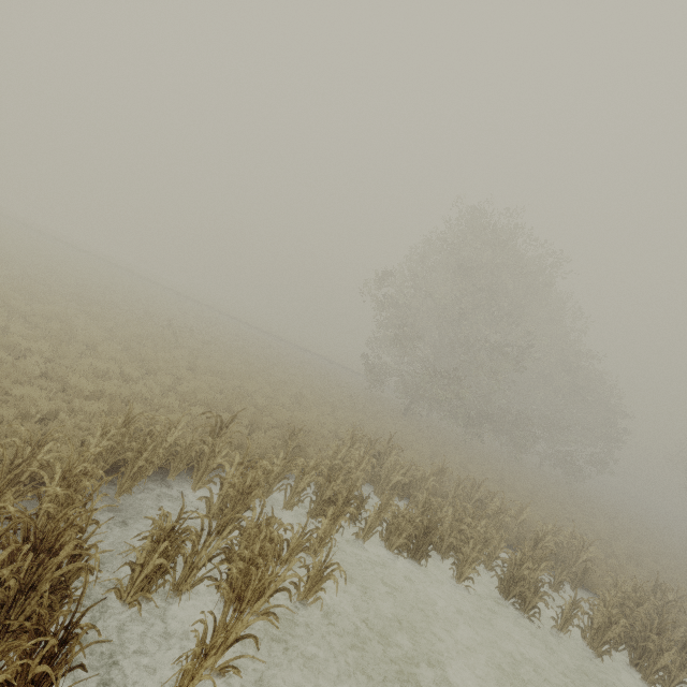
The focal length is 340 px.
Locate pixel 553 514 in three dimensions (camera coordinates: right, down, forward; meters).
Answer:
(11.42, 9.31, 18.69)

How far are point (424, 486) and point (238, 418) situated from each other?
7192mm

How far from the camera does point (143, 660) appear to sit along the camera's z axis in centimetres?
457

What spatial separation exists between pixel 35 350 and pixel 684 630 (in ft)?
73.4

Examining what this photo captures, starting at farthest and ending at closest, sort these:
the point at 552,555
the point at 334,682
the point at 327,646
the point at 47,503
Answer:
1. the point at 552,555
2. the point at 327,646
3. the point at 334,682
4. the point at 47,503

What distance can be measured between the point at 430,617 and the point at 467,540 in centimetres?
272

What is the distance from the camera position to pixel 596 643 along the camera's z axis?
8945mm

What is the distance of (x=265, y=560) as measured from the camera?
5.47m

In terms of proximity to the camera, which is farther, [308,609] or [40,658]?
[308,609]

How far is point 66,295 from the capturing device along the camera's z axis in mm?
17797

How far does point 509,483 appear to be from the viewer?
74.7 ft

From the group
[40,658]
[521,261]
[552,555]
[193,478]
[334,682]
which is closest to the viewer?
[40,658]

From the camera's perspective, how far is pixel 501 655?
8086 mm

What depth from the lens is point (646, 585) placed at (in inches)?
462

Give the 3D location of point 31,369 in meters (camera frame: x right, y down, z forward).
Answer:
(-8.00, 0.67, 8.81)

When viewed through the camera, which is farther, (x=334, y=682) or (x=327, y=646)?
(x=327, y=646)

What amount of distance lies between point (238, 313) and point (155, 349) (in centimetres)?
3393

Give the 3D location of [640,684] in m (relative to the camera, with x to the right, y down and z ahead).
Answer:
(7.60, 8.73, 8.80)

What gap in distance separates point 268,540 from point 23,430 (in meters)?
4.23

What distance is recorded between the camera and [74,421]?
7684 millimetres

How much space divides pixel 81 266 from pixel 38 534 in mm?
32216

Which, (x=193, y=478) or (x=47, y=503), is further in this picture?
(x=193, y=478)

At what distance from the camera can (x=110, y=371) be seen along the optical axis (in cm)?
1096
